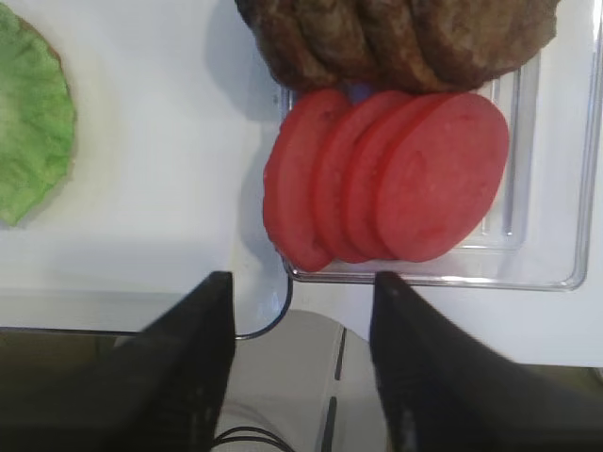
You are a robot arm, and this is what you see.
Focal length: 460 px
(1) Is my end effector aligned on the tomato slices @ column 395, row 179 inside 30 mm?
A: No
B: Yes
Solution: A
